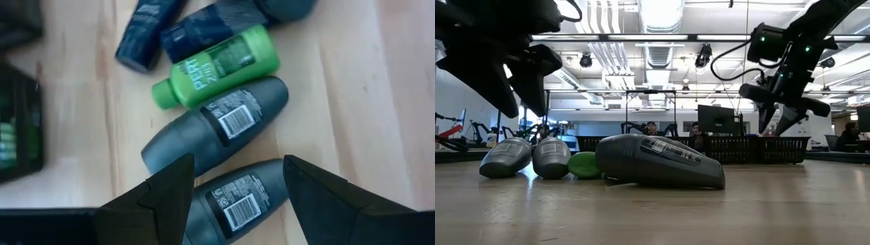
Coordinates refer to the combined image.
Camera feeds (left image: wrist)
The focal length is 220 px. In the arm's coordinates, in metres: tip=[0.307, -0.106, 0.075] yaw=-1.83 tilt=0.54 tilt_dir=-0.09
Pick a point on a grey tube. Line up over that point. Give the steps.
Grey tube: pixel (237, 203)
Spot straight below the gripper: (240, 163)
Gap right in the image: about -0.003 m
Gap up in the image: about -0.026 m
Image right, in the arm's axes = (cos(yaw), sin(yaw)) = (cos(-1.83), sin(-1.83)) = (-0.256, -0.967)
Image up, in the arm's axes = (-sin(yaw), cos(yaw)) = (0.967, -0.256)
Move = gap right * image right + gap up * image up = -0.003 * (-0.256, -0.967) + (-0.026) * (0.967, -0.256) = (-0.024, 0.010) m
Goal = tip + move = (0.307, -0.106) + (-0.024, 0.010) = (0.283, -0.096) m
Length of the move = sqrt((-0.024)^2 + 0.010^2) = 0.026 m
Lined up already (within 0.02 m)? 0.026 >= 0.02, so no
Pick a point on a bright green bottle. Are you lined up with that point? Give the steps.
Bright green bottle: pixel (217, 64)
Spot straight below the gripper: (240, 163)
Gap right in the image: about -0.015 m
Gap up in the image: about 0.069 m
Image right, in the arm's axes = (cos(yaw), sin(yaw)) = (cos(-1.83), sin(-1.83)) = (-0.256, -0.967)
Image up, in the arm's axes = (-sin(yaw), cos(yaw)) = (0.967, -0.256)
Move = gap right * image right + gap up * image up = -0.015 * (-0.256, -0.967) + 0.069 * (0.967, -0.256) = (0.071, -0.003) m
Goal = tip + move = (0.307, -0.106) + (0.071, -0.003) = (0.378, -0.109) m
Length of the move = sqrt(0.071^2 + (-0.003)^2) = 0.071 m
Lined up (within 0.02 m)? 0.071 >= 0.02, so no
